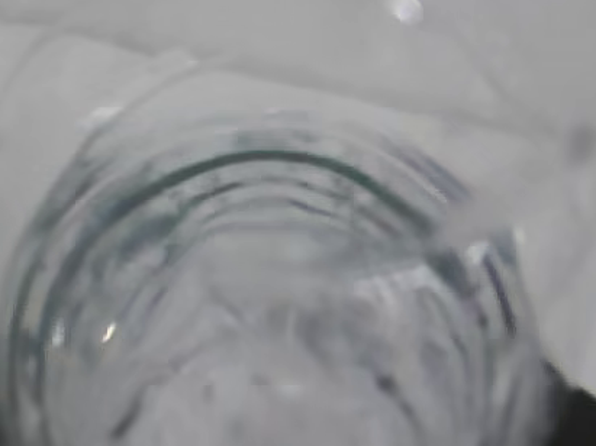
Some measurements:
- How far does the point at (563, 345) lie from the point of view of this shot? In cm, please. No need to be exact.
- 37 centimetres.
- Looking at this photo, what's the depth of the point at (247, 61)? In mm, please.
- 505 millimetres.
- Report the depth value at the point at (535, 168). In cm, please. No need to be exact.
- 46 centimetres.
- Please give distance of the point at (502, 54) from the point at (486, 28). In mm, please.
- 21 millimetres.
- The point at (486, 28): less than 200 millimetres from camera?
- No.
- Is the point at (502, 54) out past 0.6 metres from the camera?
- No.
